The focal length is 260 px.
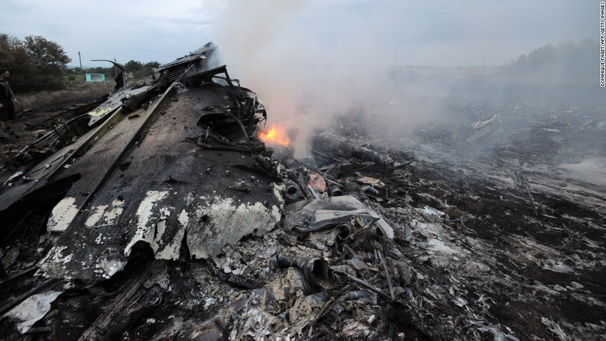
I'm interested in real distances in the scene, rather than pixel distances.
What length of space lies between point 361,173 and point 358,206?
10.8 feet

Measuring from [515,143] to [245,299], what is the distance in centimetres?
1207

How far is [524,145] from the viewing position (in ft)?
32.9

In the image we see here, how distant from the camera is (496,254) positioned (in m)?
4.25

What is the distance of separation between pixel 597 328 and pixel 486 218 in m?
2.61

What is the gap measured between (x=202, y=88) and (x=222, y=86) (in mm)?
429

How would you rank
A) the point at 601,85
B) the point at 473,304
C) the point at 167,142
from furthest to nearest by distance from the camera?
the point at 601,85
the point at 167,142
the point at 473,304

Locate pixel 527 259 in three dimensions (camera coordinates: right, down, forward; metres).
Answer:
(3.52, 1.39, 4.10)

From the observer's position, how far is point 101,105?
20.4 ft

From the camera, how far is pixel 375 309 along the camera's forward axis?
2.77m

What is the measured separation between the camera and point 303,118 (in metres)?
11.6

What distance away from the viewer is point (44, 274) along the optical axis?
2543mm

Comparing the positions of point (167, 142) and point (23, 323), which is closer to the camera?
point (23, 323)

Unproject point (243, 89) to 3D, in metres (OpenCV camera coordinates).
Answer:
(-1.37, -1.88, 6.09)

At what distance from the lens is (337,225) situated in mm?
3648

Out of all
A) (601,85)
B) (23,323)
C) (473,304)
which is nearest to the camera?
(23,323)

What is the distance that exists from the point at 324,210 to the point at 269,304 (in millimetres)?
1646

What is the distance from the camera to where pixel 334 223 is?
3643mm

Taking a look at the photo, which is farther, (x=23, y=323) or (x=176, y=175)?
(x=176, y=175)

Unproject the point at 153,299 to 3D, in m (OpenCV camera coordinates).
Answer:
(-1.51, 1.30, 2.63)

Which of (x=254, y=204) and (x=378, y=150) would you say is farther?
(x=378, y=150)

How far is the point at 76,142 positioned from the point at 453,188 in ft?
27.2

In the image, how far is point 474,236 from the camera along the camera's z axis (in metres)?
4.73
